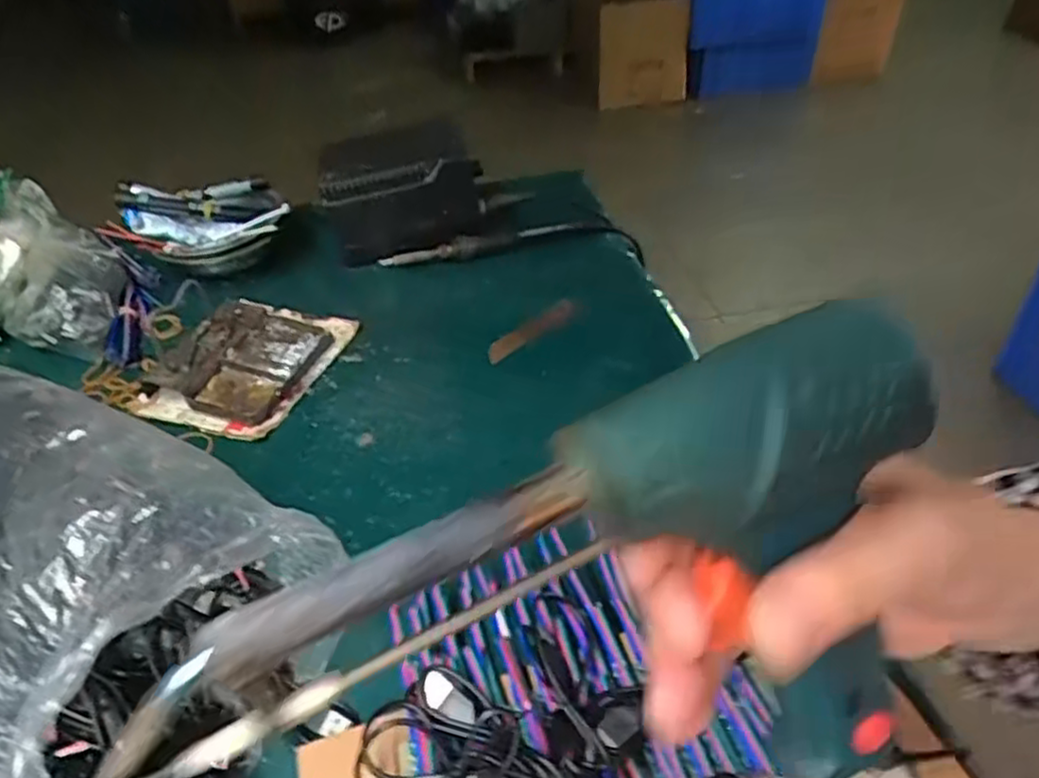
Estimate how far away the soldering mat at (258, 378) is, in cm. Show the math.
Endpoints: (130, 408), (359, 323)
True size ≈ 19.5 cm
Apparent size = sqrt((359 - 130)^2 + (408 - 323)^2) = 244 px
Focal length ≈ 720 px
Depth = focal length * true size / apparent size = 720 * 19.5 / 244 = 57.5 cm
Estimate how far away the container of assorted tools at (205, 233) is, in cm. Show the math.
Endpoints: (97, 229), (281, 222)
True size ≈ 17.2 cm
Apparent size = sqrt((281 - 97)^2 + (229 - 222)^2) = 184 px
Depth = focal length * true size / apparent size = 720 * 17.2 / 184 = 67.3 cm
